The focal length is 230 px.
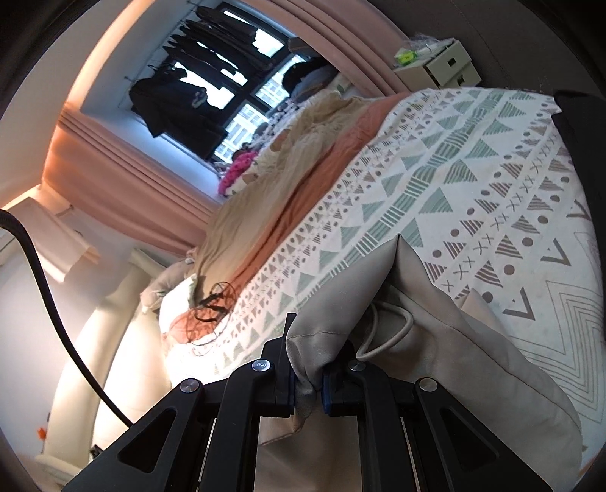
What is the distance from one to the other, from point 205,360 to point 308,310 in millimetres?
915

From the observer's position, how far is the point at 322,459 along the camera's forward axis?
0.303ft

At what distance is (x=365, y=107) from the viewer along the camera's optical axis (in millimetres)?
834

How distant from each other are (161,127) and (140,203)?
0.61 metres

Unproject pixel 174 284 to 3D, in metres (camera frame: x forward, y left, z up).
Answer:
(1.331, 0.855, -0.154)

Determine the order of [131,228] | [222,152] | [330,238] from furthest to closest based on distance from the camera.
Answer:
[222,152]
[131,228]
[330,238]

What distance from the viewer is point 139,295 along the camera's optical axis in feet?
4.38

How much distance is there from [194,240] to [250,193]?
61.9cm

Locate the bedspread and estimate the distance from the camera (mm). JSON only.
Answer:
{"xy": [473, 182], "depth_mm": 305}

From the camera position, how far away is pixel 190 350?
2.930 ft

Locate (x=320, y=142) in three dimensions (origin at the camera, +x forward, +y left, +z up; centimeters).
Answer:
(89.0, -5.8, 50.0)

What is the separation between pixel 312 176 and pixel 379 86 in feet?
2.95

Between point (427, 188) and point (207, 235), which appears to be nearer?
point (427, 188)

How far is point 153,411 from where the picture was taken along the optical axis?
50 millimetres

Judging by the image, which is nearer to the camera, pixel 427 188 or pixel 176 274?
pixel 427 188

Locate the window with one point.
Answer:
(197, 83)

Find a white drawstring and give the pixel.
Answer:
(382,332)

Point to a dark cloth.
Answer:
(583,159)

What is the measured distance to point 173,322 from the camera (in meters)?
1.02

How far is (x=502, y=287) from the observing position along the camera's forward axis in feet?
0.67

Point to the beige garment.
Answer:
(435, 340)

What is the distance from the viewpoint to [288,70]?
1362 mm
